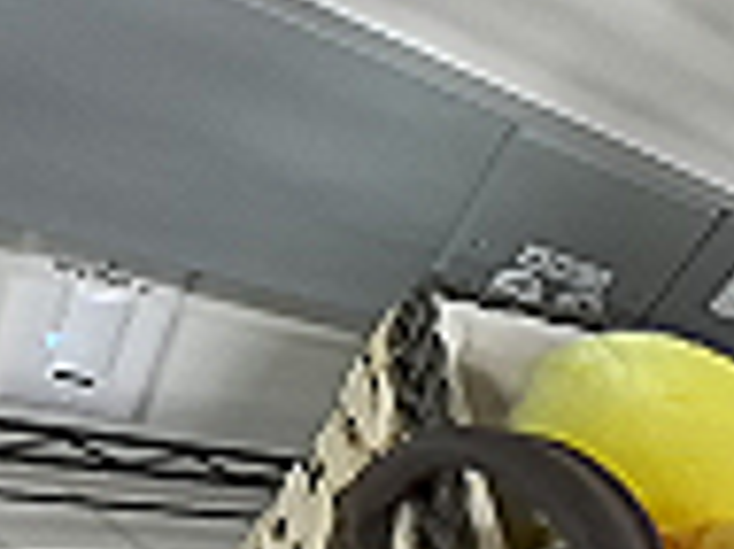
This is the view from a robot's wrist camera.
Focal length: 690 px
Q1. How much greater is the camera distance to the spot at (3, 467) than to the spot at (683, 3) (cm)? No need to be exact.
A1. Approximately 13 centimeters

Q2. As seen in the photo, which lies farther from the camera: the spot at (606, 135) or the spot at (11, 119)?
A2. The spot at (606, 135)

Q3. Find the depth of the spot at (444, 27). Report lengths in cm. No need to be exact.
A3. Approximately 31 centimeters

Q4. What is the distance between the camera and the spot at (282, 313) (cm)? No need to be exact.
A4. Approximately 40 centimeters

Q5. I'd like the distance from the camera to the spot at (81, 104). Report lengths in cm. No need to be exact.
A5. Approximately 27 centimeters

